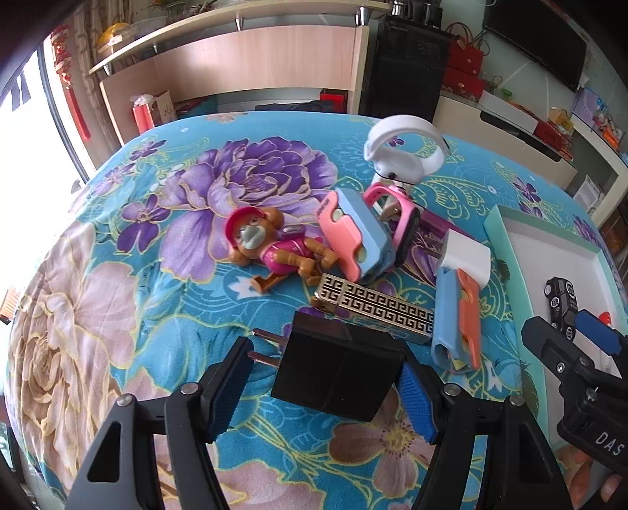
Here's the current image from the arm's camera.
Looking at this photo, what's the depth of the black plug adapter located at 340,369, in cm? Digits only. 9.9
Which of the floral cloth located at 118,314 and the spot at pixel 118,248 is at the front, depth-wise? floral cloth located at 118,314
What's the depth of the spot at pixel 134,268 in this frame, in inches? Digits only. 6.6
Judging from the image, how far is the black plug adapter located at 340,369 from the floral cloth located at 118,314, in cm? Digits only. 17.6
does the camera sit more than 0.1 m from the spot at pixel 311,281 Yes
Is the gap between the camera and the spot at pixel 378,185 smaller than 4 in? No
